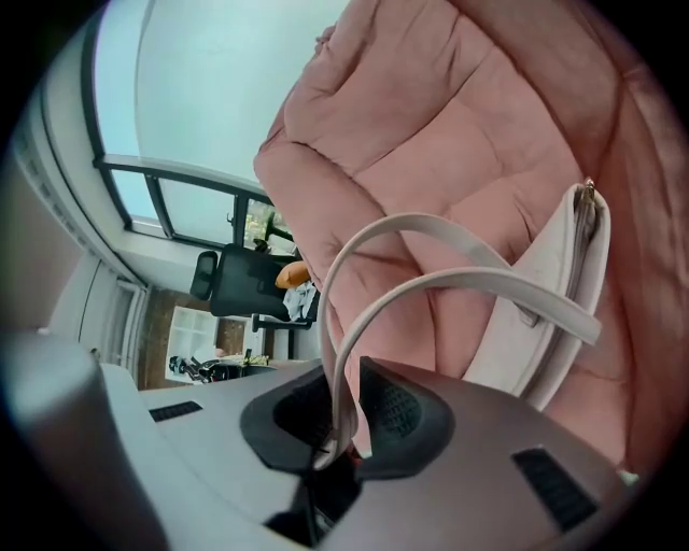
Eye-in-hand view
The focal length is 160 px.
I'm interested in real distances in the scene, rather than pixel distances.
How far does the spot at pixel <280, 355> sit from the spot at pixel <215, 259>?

roughly 228.4 cm

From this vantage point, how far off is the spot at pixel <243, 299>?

roughly 108.7 cm

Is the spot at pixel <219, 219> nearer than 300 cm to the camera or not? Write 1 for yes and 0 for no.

1

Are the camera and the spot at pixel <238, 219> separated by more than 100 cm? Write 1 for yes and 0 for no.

1

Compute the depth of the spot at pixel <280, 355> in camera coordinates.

roughly 271.2 cm

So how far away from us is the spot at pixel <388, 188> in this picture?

roughly 29.6 cm

